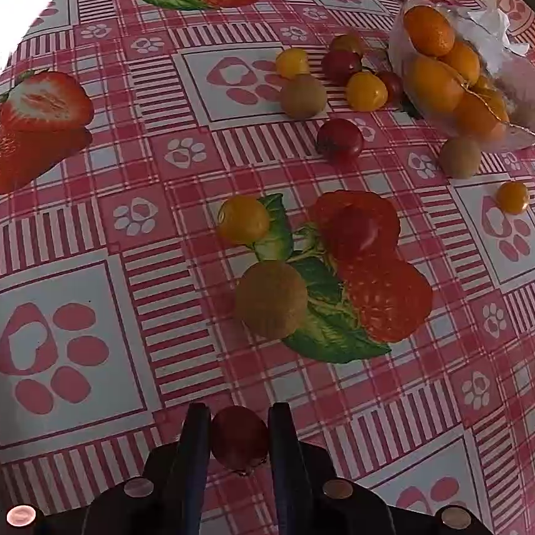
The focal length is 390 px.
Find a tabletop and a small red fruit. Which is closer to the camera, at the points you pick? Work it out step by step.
Tabletop: at (124, 152), depth: about 16.3 cm
Small red fruit: at (239, 439), depth: about 11.3 cm
Depths: 11.3 < 16.3
Answer: small red fruit
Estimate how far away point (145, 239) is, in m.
0.154
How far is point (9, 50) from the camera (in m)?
0.173
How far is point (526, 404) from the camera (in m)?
0.162
